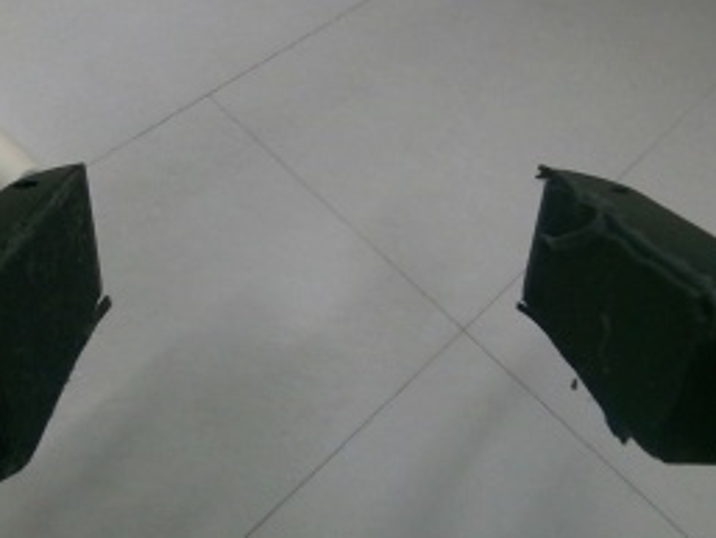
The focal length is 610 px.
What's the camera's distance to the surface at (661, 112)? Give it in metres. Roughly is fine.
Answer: Roughly 0.19 m from the viewpoint.
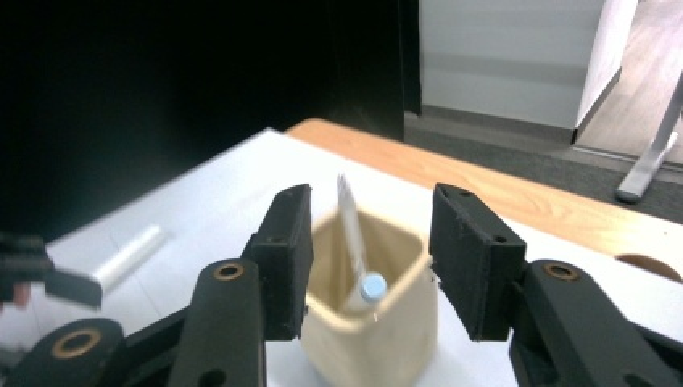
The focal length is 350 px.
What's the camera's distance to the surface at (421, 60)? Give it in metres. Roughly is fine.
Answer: Roughly 1.79 m from the viewpoint.
